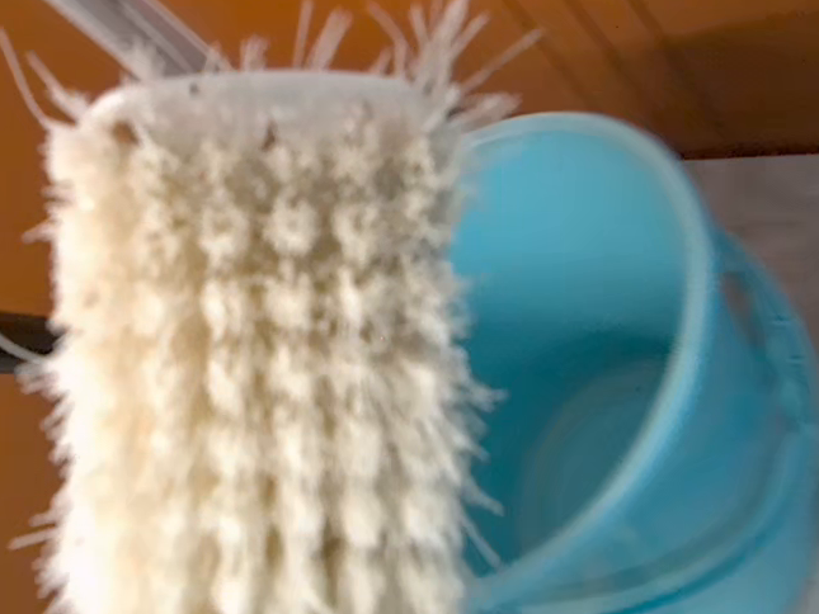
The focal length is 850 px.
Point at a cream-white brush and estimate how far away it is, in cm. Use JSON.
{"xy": [263, 391], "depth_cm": 7.8}
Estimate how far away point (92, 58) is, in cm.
73.0
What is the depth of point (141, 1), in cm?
72.1
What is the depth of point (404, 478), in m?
0.078
